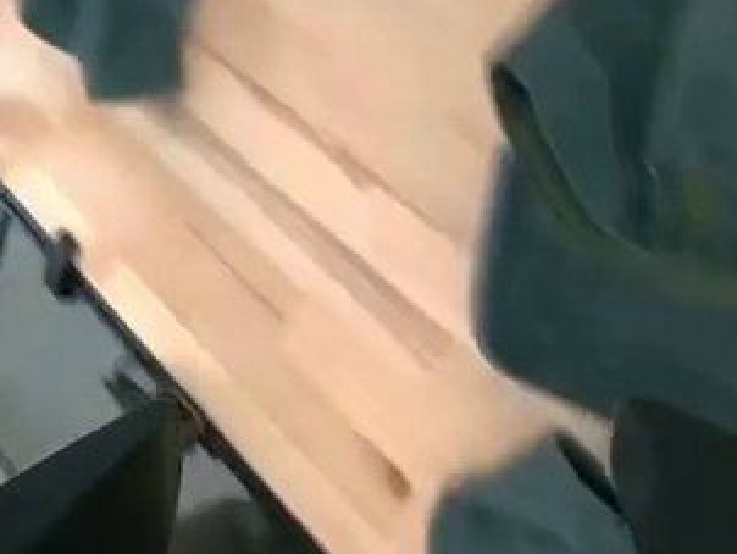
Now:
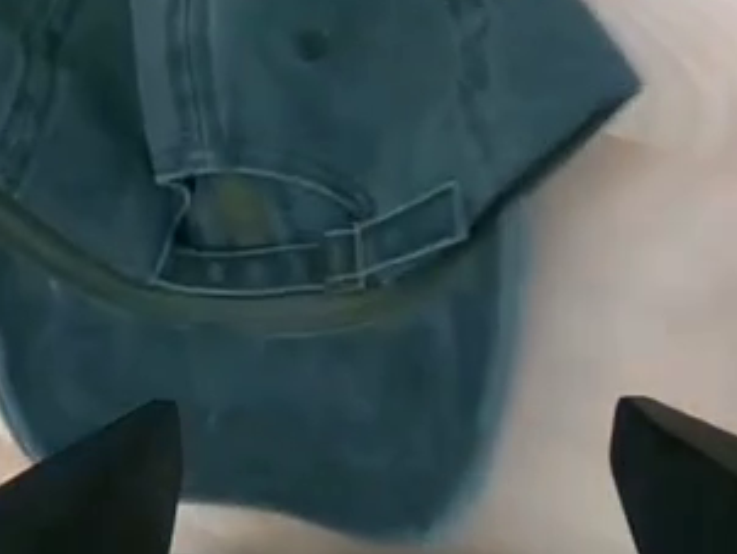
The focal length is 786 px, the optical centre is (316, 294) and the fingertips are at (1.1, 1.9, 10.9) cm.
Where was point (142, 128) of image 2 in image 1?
[648, 123]
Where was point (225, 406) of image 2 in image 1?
[624, 343]
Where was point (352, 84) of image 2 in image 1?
out of view
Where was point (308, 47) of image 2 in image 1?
out of view
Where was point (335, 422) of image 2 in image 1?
[707, 378]
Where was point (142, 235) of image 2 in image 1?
[615, 197]
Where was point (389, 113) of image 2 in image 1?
out of view
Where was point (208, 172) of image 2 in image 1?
[685, 166]
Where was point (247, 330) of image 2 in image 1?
[664, 289]
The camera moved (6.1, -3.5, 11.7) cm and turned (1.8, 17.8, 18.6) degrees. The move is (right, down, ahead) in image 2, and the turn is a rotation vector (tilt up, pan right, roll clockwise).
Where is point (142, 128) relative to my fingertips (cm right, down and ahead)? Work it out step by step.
In image 1: (648, 123)
Lens distortion: small
Without the rotation = (648, 123) rotated by (-1.8, -17.8, -18.6) degrees = (328, 107)
Disparity in x = 328 − 142 = 186 px
Pixels from centre = 328 − 316 = 12 px
Depth = (focal length × move right − pixels from centre × move ahead) / disparity = (786 × 6.1 − 12 × 11.7) / 186 = (4794.6 − 140.4) / 186 = 4654.2 / 186 = 25.0 cm
Right of the camera = (x − centre x) × depth / focal length = (142 − 316) × 25.0 / 786 = -5.5 cm
Down from the camera = (y − centre y) × depth / focal length = (128 − 294) × 25.0 / 786 = -5.3 cm
Offset = (right, down, depth) − fingertips = (-5.5, -5.3, 25.0) − (1.1, 1.9, 10.9) = (-6.6, -7.2, 14.1) cm
Between the fingers? no
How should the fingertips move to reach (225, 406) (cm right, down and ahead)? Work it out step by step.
In image 1: (624, 343)
Lens distortion: small
Without the rotation = (624, 343) rotated by (-1.8, -17.8, -18.6) degrees = (373, 307)
Disparity in x = 373 − 225 = 148 px
Pixels from centre = 373 − 316 = 57 px
Depth = (focal length × move right − pixels from centre × move ahead) / disparity = (786 × 6.1 − 57 × 11.7) / 148 = (4794.6 − 666.9) / 148 = 4127.7 / 148 = 27.9 cm
Right of the camera = (x − centre x) × depth / focal length = (225 − 316) × 27.9 / 786 = -3.2 cm
Down from the camera = (y − centre y) × depth / focal length = (406 − 294) × 27.9 / 786 = 4.0 cm
Offset = (right, down, depth) − fingertips = (-3.2, 4.0, 27.9) − (1.1, 1.9, 10.9) = (-4.3, 2.1, 17.0) cm
Between the fingers? no
